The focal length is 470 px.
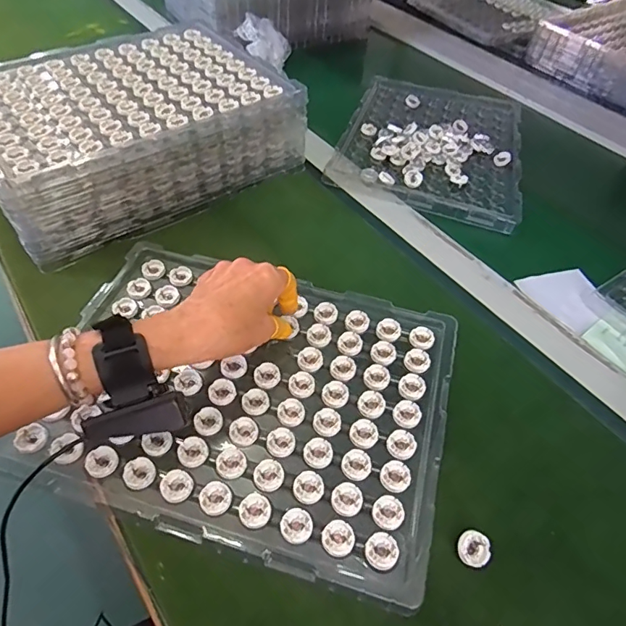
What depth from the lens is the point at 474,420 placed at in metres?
0.413

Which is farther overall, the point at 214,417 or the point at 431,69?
the point at 431,69

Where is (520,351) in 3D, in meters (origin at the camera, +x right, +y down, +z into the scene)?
(0.200, 0.037, 0.451)

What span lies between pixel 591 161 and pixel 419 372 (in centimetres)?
75.9

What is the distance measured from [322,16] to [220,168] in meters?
0.543

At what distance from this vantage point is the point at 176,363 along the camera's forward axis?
0.338 metres

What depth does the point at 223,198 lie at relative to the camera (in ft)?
1.904

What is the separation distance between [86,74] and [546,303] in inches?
23.47

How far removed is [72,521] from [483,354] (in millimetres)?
927

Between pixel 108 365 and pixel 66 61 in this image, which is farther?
pixel 66 61

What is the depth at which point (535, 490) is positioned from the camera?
0.372 m

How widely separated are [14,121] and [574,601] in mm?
659

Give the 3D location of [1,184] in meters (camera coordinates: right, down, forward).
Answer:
(-0.277, -0.115, 0.417)

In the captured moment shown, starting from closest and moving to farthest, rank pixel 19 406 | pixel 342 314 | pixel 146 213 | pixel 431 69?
pixel 19 406, pixel 342 314, pixel 146 213, pixel 431 69

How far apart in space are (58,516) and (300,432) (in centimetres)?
84.1

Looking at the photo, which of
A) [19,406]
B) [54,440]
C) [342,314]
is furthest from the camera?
[342,314]

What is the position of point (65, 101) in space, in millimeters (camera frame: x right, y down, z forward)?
(-274, -233, 517)

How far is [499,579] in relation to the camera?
1.084ft

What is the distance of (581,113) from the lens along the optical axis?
0.829m

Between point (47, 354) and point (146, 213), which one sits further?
point (146, 213)

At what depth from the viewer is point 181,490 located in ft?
1.155

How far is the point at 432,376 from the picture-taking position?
423 millimetres

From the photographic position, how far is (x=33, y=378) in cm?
31.0
